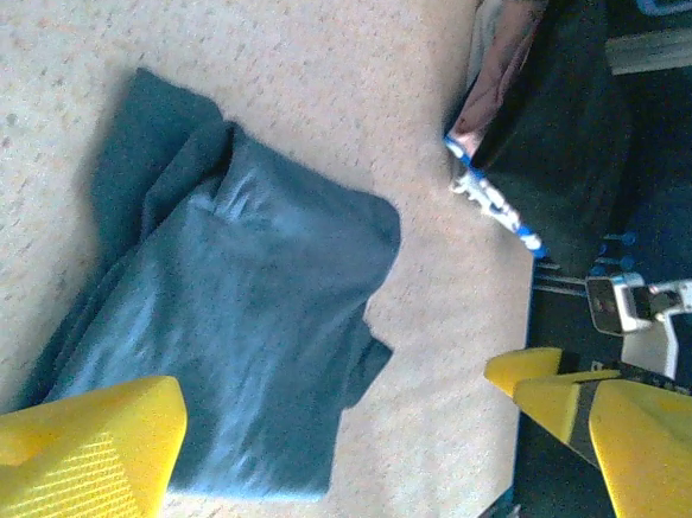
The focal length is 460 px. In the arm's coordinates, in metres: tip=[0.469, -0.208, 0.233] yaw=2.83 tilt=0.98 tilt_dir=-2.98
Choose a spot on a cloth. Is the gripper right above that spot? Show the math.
Cloth: at (246, 262)
Going straight down, the gripper lands at: (39, 279)
Error right in the image ≈ 0.086 m
Error up in the image ≈ 0.003 m
Image right, in the arm's axes = (cos(yaw), sin(yaw)) = (cos(2.83), sin(2.83)) = (-0.952, 0.307)
Image up, in the arm's axes = (-sin(yaw), cos(yaw)) = (-0.307, -0.952)
Move = error right · image right + error up · image up = 0.086 · (-0.952, 0.307) + 0.003 · (-0.307, -0.952) = (-0.083, 0.024) m
Target = tip + move = (0.469, -0.208) + (-0.083, 0.024) = (0.386, -0.184) m
Distance to move = √((-0.083)² + 0.024²) = 0.086 m
Lined up (within 0.02 m)? 0.086 ≥ 0.02, so no
